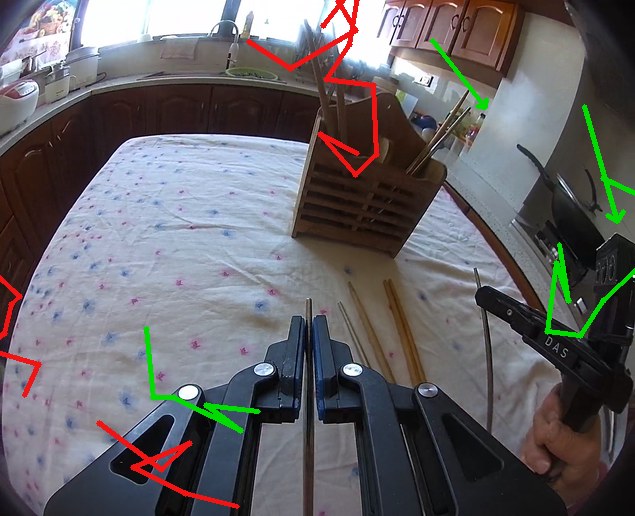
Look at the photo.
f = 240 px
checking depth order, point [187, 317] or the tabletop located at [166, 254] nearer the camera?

Point [187, 317].

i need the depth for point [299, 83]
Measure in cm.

114.7 cm.

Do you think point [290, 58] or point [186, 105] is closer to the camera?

Point [186, 105].

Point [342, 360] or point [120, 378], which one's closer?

Point [342, 360].

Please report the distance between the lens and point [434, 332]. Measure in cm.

24.1 cm.

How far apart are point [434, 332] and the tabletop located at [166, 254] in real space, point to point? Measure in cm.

30.0 cm.

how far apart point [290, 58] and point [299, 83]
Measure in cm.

35.5 cm.

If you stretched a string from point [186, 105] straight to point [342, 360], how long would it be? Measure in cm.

131.0 cm.

